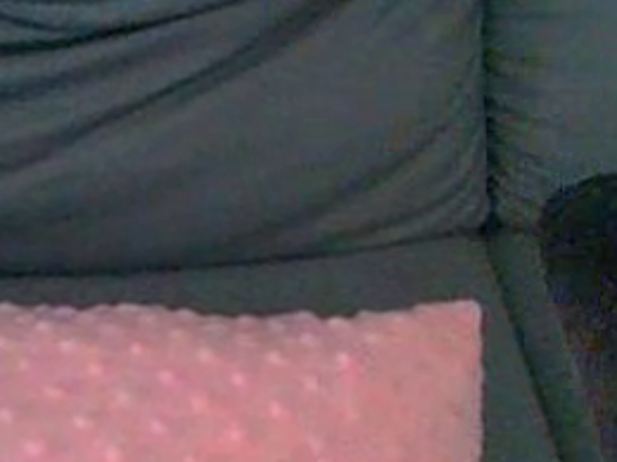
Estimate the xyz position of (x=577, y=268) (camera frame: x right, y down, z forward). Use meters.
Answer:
(0.026, 0.003, 0.102)

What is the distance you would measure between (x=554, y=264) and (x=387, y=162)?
41.6 cm

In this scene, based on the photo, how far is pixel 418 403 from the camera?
14.18 inches

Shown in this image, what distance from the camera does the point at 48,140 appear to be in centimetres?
47.3

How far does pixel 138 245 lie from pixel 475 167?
190mm

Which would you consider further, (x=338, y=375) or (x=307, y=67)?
(x=307, y=67)

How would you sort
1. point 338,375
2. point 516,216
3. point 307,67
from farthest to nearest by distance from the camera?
point 516,216, point 307,67, point 338,375

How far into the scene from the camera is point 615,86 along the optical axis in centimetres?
52.3

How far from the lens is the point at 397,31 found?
0.507m

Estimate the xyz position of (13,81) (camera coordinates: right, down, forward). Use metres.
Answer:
(-0.146, -0.074, 0.459)

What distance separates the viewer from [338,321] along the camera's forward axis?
389 mm

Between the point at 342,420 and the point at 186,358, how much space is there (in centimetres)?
6.0

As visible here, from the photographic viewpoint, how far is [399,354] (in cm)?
37.6

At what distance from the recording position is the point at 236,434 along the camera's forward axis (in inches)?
13.02

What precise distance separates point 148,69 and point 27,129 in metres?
0.068

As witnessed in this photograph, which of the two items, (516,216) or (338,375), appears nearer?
(338,375)

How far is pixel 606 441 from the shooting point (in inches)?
3.95

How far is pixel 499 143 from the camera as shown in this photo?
21.57 inches

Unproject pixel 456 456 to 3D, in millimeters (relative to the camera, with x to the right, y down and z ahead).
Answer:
(49, 77, 353)

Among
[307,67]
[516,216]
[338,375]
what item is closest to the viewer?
[338,375]

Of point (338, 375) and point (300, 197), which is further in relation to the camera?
point (300, 197)

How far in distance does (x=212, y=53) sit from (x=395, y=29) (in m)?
0.098

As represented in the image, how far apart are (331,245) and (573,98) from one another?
0.147 m
